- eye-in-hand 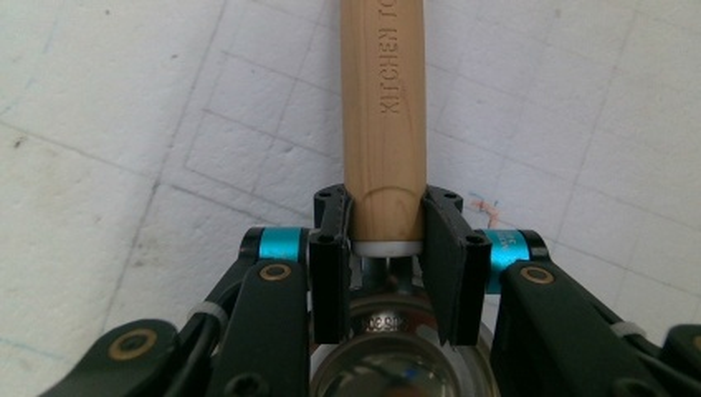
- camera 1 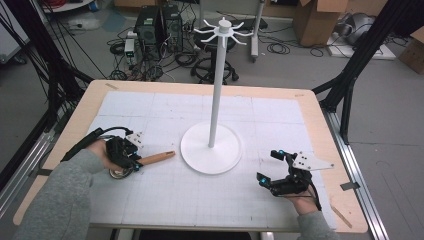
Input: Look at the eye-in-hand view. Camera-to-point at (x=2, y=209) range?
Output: I'd say 114 millimetres.
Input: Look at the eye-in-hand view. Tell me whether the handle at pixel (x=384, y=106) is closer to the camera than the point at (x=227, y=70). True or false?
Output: True.
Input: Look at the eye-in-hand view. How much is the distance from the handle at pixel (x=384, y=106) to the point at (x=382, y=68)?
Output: I get 9 millimetres.
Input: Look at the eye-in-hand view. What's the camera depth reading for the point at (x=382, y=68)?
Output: About 85 millimetres from the camera.
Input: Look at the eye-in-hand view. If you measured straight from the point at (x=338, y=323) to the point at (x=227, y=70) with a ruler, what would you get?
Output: Roughly 86 millimetres in a straight line.
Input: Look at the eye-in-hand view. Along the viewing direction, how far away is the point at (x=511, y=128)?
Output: 113 millimetres from the camera.
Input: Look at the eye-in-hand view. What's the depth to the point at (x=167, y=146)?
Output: Its depth is about 114 millimetres.
